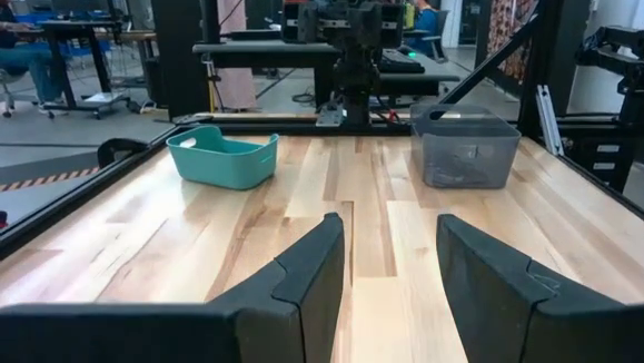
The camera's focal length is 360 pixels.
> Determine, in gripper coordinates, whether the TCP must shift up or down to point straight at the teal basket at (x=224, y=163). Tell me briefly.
You'd move down.
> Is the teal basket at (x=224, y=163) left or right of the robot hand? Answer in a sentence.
In this image, the teal basket at (x=224, y=163) sits on the gripper's left.
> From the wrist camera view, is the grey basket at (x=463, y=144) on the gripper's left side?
No.
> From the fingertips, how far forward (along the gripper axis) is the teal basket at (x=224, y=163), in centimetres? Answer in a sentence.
Along the gripper's pointing direction, the teal basket at (x=224, y=163) lies ahead of the fingertips by 36.7 cm.
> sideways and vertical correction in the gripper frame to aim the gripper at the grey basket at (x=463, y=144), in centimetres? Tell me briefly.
You'd move 13.1 cm to the right and 8.5 cm down.
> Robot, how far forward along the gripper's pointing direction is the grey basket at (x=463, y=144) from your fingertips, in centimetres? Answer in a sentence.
The approach-axis offset between the TCP and the grey basket at (x=463, y=144) is 37.9 cm.
